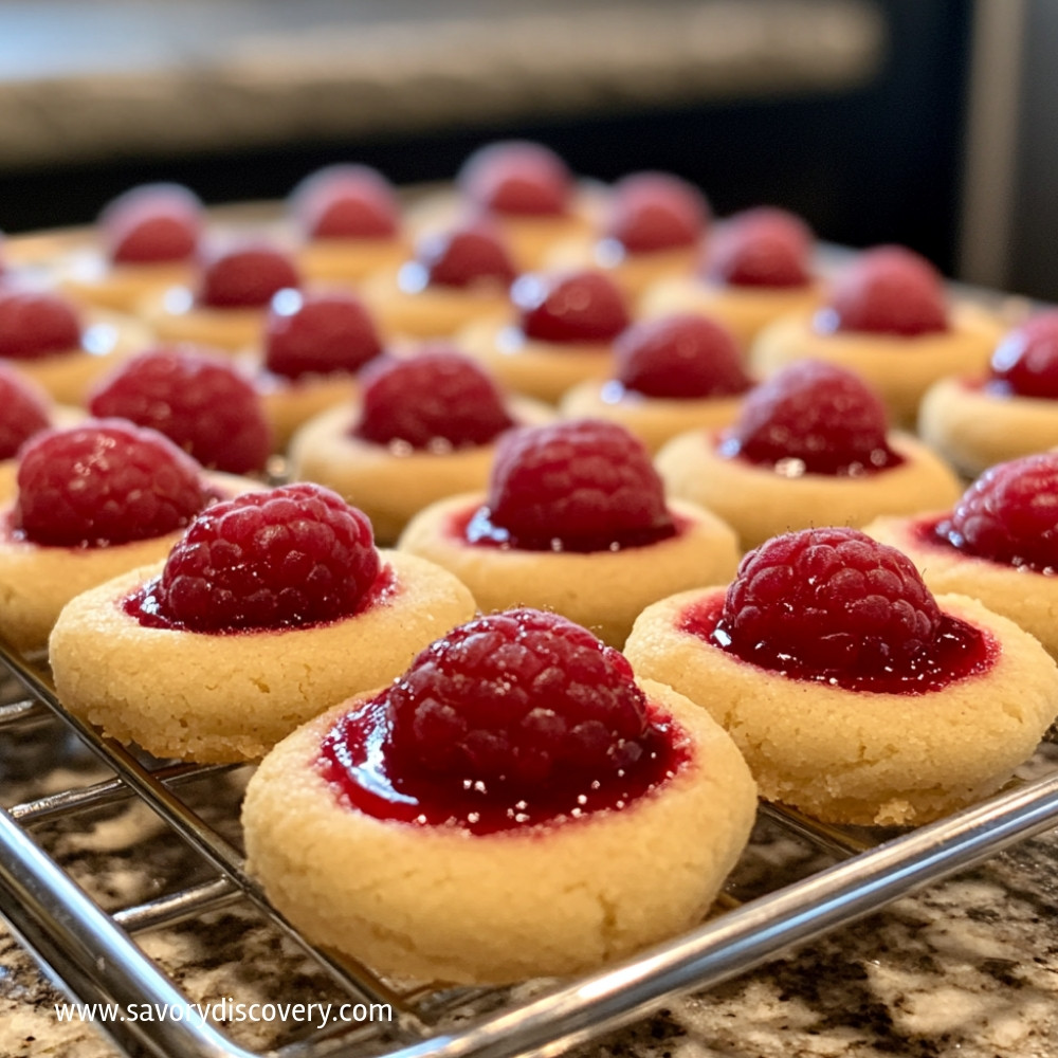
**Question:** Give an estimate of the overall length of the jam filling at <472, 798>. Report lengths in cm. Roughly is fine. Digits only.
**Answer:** 3

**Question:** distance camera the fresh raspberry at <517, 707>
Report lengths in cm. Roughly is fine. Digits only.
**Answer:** 20

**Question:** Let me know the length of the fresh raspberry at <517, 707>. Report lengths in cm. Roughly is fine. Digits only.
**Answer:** 2

